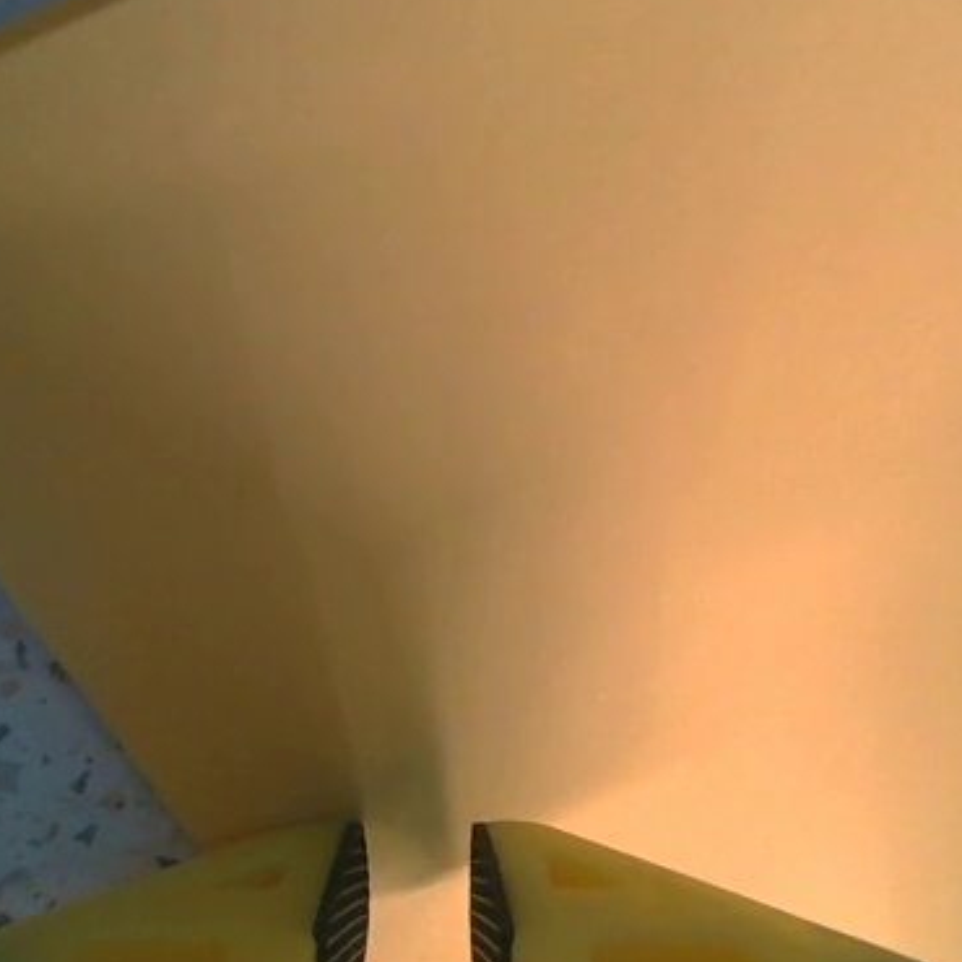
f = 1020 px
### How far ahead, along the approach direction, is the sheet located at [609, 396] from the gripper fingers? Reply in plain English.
Along the tool axis, the sheet located at [609, 396] sits beyond the tool tip by 1.3 cm.

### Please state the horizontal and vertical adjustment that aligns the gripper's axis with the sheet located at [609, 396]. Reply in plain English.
Lining the jaws up with the sheet located at [609, 396] requires a translation of 1.6 cm right and 4.2 cm up.

